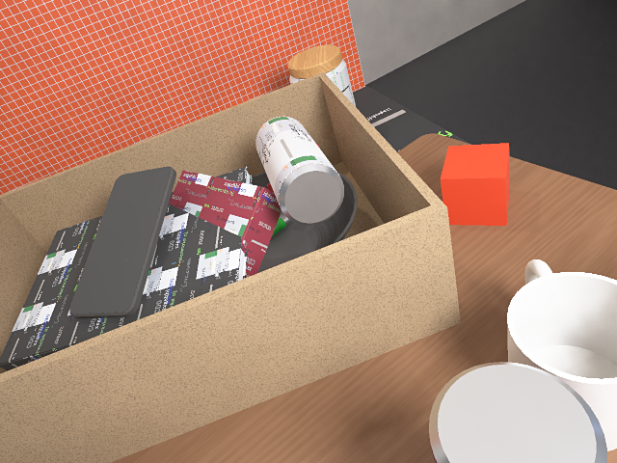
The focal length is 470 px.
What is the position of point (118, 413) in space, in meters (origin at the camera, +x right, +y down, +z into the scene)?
(-0.137, 0.131, 0.336)

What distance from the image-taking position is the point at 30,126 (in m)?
0.648

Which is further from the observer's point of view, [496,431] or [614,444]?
[614,444]

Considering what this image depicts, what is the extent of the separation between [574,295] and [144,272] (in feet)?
1.032

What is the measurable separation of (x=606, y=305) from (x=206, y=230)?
301 millimetres

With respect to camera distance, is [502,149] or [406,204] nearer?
[406,204]

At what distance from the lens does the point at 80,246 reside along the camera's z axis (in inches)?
18.19

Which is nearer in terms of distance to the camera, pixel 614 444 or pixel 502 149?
pixel 614 444

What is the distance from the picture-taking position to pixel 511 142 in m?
2.140

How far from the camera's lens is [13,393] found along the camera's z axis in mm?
301

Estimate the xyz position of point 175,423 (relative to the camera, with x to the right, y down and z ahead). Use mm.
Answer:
(-102, 148, 359)

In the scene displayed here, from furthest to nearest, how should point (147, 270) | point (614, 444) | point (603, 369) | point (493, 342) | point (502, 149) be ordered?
point (502, 149) > point (147, 270) > point (493, 342) > point (603, 369) > point (614, 444)

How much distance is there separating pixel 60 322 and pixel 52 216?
201 millimetres

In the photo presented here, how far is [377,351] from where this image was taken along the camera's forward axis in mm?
369

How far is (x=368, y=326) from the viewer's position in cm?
35.0

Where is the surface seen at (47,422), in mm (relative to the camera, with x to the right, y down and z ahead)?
(-181, 132, 324)

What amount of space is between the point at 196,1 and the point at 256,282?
509 millimetres

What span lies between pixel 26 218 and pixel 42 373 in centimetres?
31.1

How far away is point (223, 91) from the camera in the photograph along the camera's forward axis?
72.2cm

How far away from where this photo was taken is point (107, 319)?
0.378 meters

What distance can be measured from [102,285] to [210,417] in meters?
0.139

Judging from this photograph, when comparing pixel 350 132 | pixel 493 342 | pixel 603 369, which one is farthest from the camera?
pixel 350 132

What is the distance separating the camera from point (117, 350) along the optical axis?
0.991 ft
